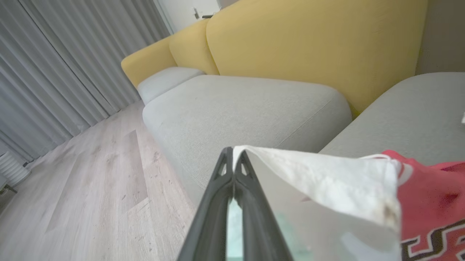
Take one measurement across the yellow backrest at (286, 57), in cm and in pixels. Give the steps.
Actual size: about 112.0 cm
Opposite edges: (213, 57), (417, 57)
Size in the image = 417 - 213 = 204 px
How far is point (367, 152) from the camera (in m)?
0.307
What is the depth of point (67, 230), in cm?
101.5
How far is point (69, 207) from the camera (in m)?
1.188
